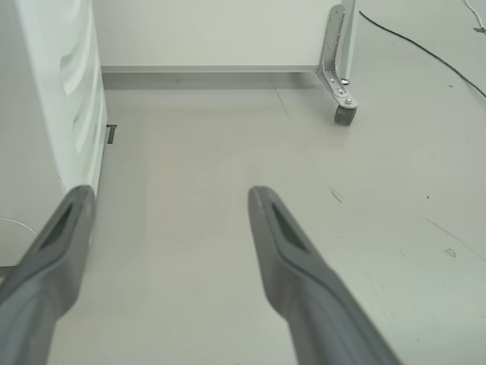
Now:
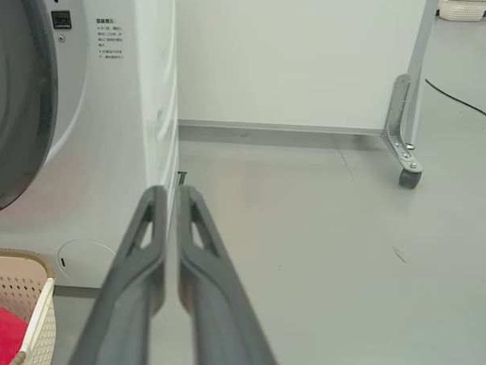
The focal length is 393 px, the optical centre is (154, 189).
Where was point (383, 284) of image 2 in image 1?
[320, 229]
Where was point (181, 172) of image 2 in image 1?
[111, 125]
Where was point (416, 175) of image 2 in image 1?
[351, 111]
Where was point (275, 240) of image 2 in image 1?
[211, 192]
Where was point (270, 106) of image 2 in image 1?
[201, 46]
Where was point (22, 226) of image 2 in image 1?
out of view
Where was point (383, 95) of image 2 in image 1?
[316, 29]
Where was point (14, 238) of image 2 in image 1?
out of view
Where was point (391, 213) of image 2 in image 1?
[327, 153]
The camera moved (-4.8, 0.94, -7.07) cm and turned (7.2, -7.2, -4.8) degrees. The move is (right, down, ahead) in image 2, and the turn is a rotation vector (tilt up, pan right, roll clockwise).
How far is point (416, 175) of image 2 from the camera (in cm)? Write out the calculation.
In image 1: (351, 111)
Lens distortion: small
Without the rotation = (351, 111) rotated by (-7.2, 7.2, 4.8) degrees = (418, 177)
Parallax in x = 418 − 416 = 2 px, too small to triangulate
Depth by eye ≈ 91.0 cm
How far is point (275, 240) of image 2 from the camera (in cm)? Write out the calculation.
In image 1: (211, 192)
Lens distortion: small
Without the rotation = (211, 192) rotated by (-7.2, 7.2, 4.8) degrees = (261, 250)
Parallax in x = 261 − 275 = -14 px
Pixels from centre = 261 − 154 = 107 px
Depth = (focal length × move right − pixels from centre × move ahead) ÷ parallax = (393 × (-4.8) − 107 × (-7.07)) ÷ (-14) = (-1886.4 − (-756.49)) ÷ (-14) = -1129.91 ÷ (-14) = 80.7 cm
